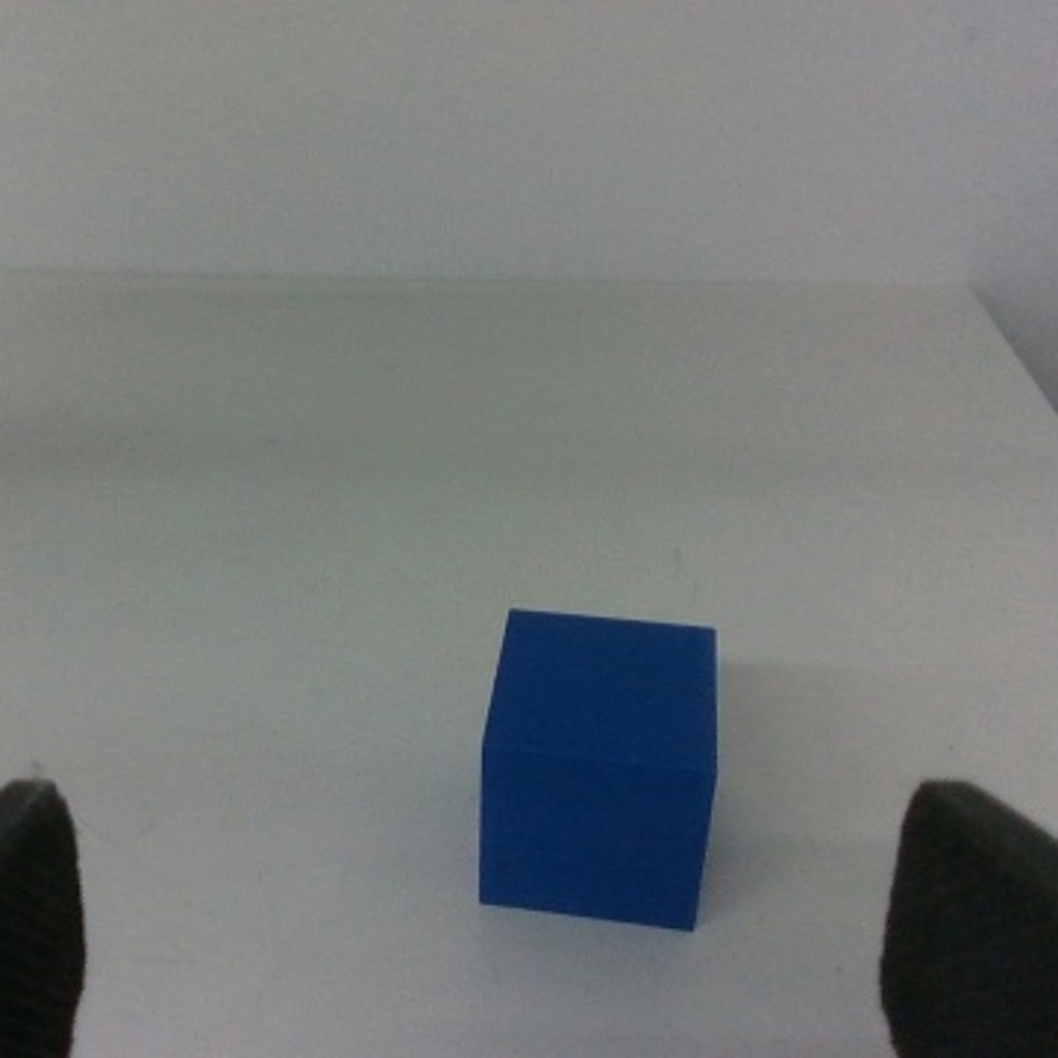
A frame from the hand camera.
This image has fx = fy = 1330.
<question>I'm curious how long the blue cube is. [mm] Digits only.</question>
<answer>68</answer>
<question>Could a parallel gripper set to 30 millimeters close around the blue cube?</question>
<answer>nope</answer>
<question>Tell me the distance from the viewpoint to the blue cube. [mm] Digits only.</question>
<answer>279</answer>
